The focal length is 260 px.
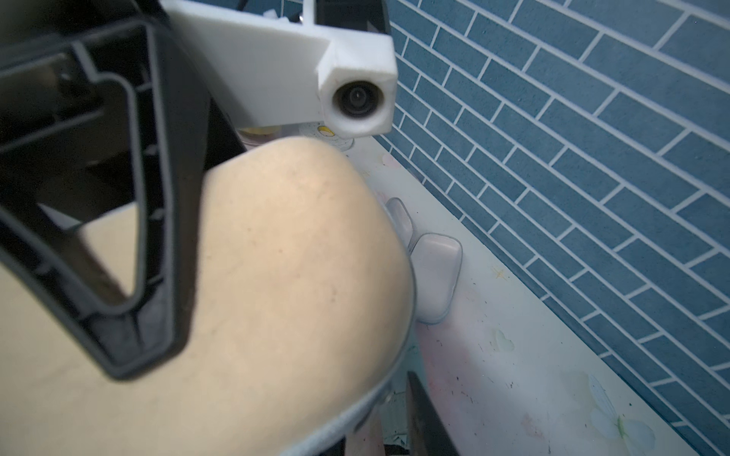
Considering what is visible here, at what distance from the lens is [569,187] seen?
431 millimetres

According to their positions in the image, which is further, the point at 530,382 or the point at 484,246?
the point at 484,246

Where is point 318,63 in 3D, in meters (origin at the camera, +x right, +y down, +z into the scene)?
(-0.020, -0.066, 0.104)

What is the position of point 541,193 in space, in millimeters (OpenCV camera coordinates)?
(313, -72, 464)

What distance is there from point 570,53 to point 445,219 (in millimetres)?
317

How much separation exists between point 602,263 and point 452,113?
36.6 cm

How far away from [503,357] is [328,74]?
429 millimetres

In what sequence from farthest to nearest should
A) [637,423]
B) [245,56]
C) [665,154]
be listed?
[637,423] → [665,154] → [245,56]

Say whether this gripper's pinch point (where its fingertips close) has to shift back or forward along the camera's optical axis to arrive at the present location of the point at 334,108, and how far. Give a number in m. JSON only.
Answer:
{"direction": "forward", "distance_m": 0.018}

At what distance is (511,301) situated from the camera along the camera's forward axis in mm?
472

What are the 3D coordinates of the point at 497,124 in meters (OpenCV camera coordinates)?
(0.245, -0.197, 0.484)

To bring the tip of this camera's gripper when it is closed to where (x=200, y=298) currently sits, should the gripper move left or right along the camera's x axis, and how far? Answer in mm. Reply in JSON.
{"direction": "left", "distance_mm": 37}

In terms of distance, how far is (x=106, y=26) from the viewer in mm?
64

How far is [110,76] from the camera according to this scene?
6.2 cm

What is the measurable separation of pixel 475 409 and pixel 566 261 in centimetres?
30.7

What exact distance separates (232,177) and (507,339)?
1.521ft

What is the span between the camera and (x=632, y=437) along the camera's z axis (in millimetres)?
377

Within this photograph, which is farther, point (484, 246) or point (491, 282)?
point (484, 246)

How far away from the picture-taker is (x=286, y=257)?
0.06 m

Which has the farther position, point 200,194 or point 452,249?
point 452,249

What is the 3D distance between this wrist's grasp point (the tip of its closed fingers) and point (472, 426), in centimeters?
29.4

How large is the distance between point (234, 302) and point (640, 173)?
0.53 m

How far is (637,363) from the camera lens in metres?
0.41

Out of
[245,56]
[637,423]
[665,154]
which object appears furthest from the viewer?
[637,423]

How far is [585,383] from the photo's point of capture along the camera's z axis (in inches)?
16.16

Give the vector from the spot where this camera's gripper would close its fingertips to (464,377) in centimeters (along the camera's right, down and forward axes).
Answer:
(12.9, 12.6, 24.9)

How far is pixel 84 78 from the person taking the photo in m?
0.06
